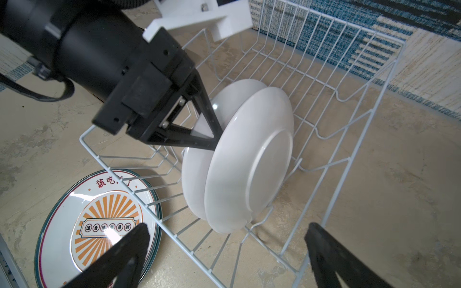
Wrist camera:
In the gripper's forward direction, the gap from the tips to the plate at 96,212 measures 6 in.
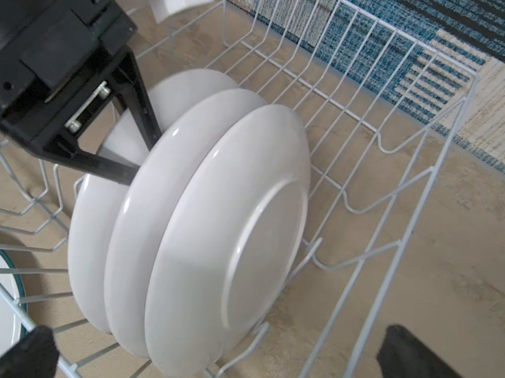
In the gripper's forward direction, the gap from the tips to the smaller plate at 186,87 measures 6 in.
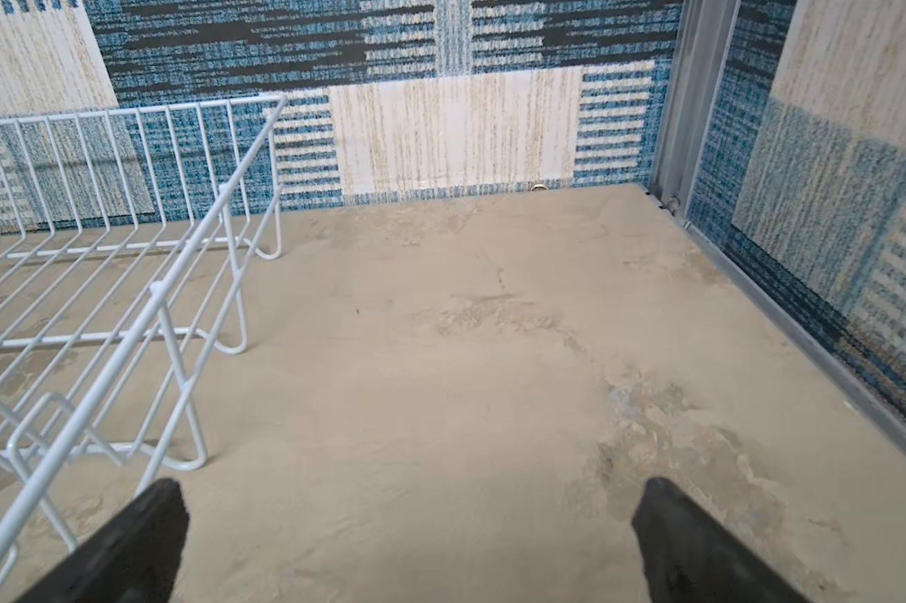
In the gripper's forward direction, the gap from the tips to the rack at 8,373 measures 7 in.
